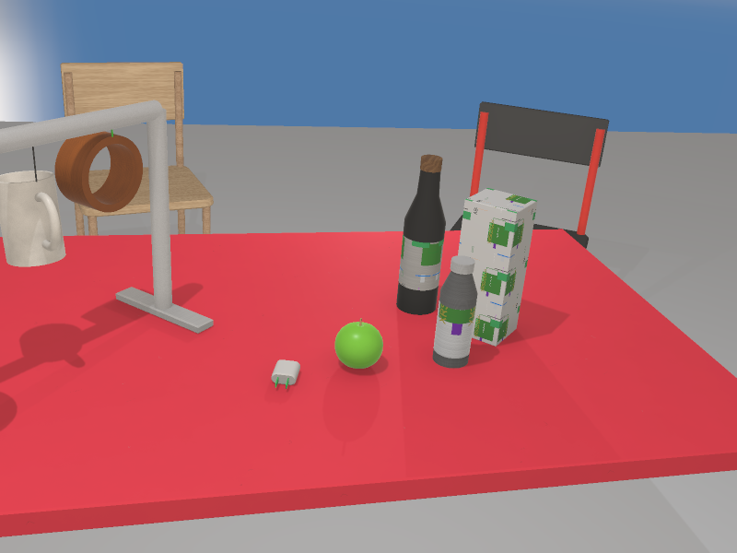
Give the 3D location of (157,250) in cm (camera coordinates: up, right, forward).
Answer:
(3.5, -28.4, 108.8)

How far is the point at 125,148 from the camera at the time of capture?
1008 mm

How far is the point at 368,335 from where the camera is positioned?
3.329 ft

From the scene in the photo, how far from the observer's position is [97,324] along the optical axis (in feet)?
3.60

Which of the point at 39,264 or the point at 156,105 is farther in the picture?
the point at 156,105

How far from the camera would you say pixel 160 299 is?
111.8 cm

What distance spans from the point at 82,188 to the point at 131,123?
99 mm

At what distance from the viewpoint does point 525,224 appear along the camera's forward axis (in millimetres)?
1079

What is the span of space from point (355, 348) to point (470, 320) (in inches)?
6.06

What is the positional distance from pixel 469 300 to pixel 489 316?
10.1 cm

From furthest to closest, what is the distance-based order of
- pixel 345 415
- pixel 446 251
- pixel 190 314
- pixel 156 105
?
pixel 446 251 → pixel 190 314 → pixel 156 105 → pixel 345 415

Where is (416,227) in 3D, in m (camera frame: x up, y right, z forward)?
(0.069, 0.068, 1.139)

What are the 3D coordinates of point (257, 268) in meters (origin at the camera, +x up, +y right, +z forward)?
(0.013, -0.179, 1.302)

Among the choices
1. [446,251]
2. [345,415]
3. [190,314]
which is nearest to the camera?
[345,415]

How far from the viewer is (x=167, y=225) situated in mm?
1080

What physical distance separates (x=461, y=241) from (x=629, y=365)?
0.936 ft

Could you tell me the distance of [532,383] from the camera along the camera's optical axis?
1.04m

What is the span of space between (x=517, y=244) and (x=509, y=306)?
0.10 metres

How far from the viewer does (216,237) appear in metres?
1.41

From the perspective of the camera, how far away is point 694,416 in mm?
995

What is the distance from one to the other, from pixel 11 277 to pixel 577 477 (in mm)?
856

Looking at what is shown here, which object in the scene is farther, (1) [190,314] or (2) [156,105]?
(1) [190,314]

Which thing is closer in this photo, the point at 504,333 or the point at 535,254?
the point at 504,333
